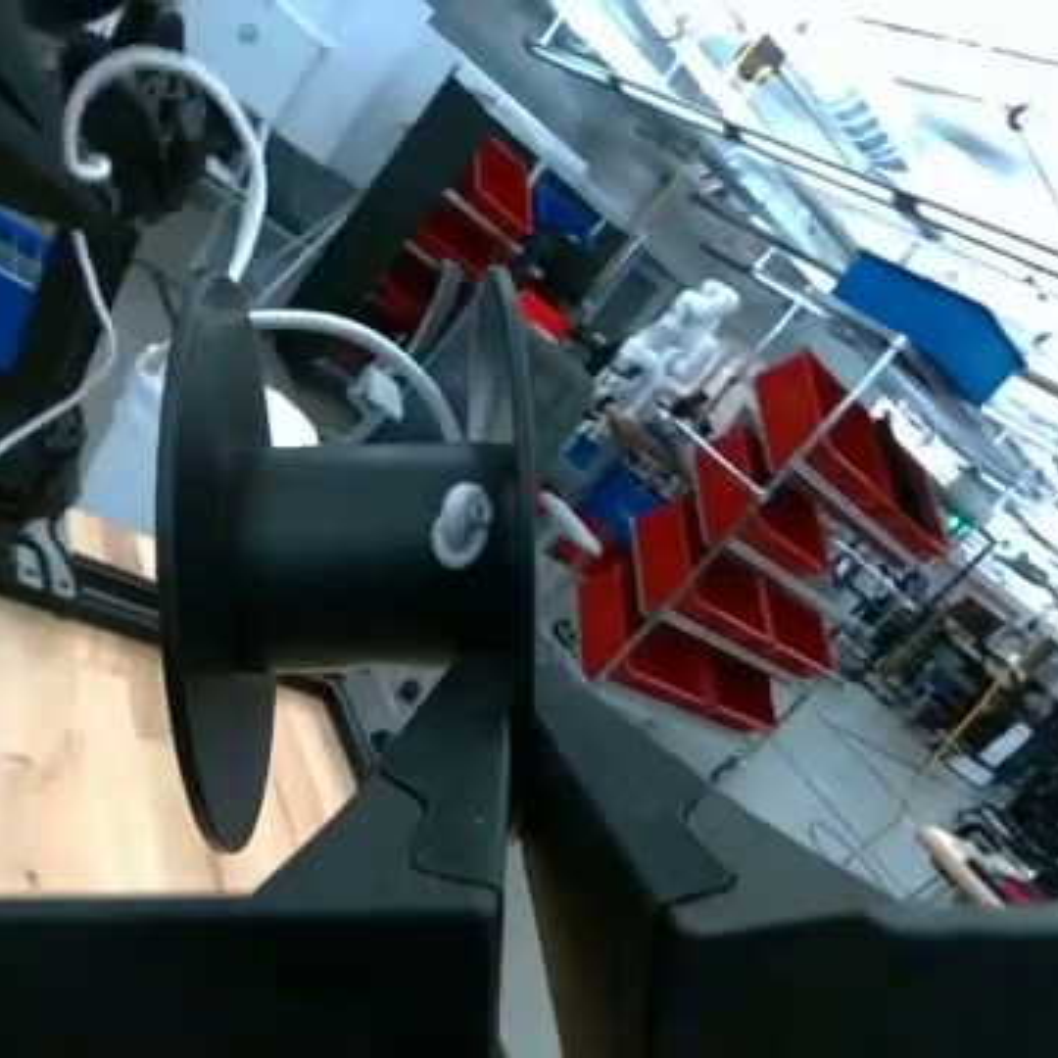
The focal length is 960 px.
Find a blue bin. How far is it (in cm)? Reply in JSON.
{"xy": [950, 324], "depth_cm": 289.6}
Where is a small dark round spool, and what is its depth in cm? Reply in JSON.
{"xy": [304, 577], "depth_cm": 11.7}
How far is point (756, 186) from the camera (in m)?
5.150
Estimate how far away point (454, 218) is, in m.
4.552
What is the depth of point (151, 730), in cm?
75.4
